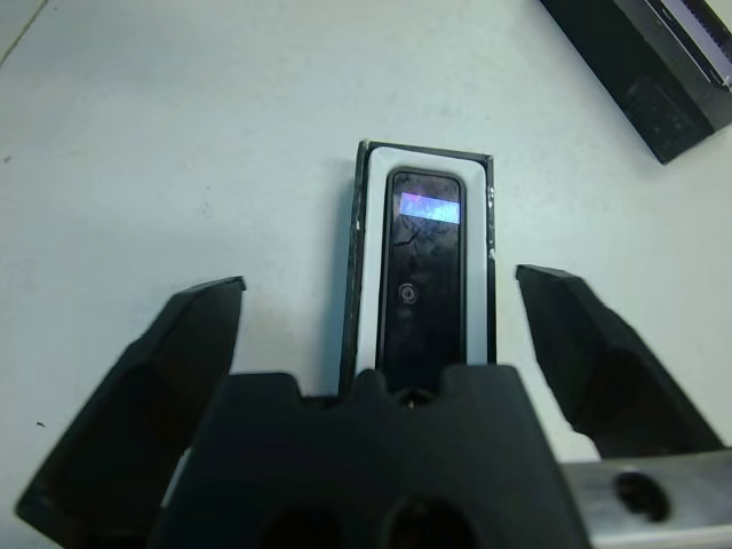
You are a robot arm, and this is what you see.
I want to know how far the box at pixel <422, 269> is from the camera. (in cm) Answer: Approximately 11.1 cm.
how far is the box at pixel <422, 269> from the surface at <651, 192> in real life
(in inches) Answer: Approximately 4.9 in.
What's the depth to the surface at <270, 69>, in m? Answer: Approximately 0.143 m.
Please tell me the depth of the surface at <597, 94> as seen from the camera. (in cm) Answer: Approximately 16.1 cm.
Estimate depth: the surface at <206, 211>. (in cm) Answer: Approximately 12.9 cm.
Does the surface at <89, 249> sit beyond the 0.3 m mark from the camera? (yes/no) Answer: No.
